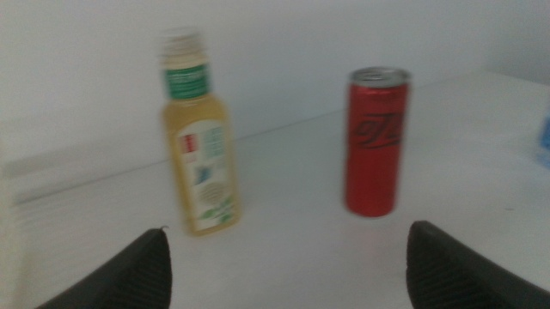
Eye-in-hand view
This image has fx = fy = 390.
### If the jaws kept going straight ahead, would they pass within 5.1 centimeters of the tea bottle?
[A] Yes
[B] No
B

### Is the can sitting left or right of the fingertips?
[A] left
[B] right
B

